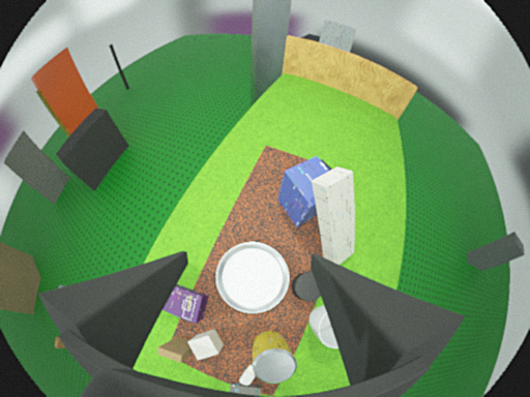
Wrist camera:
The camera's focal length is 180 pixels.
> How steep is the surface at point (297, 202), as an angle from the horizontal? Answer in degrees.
90 deg
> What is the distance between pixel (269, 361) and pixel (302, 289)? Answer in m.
0.15 meters
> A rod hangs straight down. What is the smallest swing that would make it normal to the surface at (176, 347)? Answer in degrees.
89 deg
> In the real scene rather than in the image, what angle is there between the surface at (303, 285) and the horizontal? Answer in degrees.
0 deg
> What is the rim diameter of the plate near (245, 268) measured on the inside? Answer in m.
0.15 meters
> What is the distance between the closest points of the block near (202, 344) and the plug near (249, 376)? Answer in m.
0.07 meters
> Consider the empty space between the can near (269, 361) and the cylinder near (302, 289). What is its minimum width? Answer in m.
0.09 meters
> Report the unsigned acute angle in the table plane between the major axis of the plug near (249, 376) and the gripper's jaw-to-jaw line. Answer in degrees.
64 deg
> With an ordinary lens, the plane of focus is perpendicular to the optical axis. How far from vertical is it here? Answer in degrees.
63 deg
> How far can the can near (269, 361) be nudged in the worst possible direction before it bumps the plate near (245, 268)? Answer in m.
0.05 meters
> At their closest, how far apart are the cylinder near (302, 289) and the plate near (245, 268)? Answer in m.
0.01 meters
